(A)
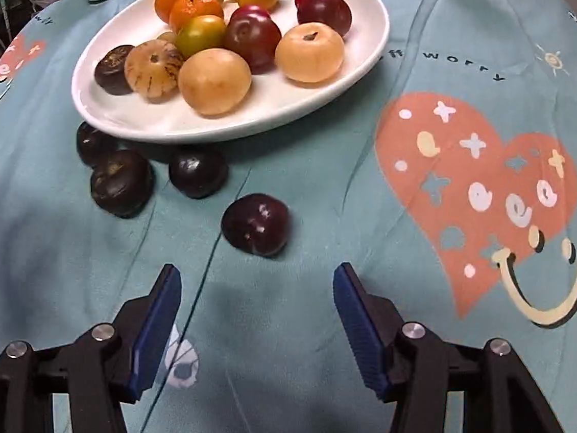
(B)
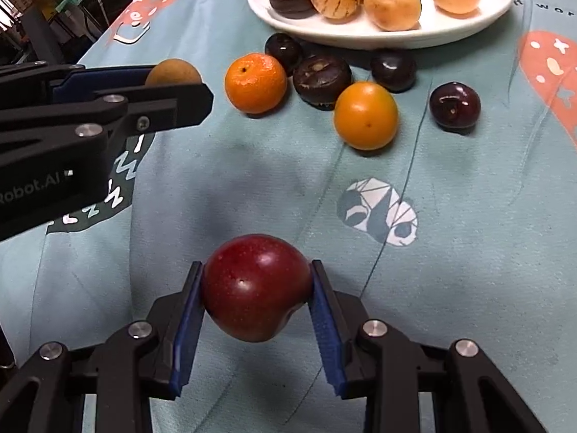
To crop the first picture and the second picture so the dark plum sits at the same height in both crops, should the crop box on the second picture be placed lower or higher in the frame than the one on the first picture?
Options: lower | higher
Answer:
higher
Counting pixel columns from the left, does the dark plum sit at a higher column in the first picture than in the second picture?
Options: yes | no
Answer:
no
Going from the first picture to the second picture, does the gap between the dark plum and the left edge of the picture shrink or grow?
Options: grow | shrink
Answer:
grow
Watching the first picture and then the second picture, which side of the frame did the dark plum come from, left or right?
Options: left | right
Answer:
left
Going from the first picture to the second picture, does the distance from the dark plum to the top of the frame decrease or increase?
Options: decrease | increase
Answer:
decrease
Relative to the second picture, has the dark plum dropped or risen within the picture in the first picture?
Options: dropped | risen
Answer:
dropped
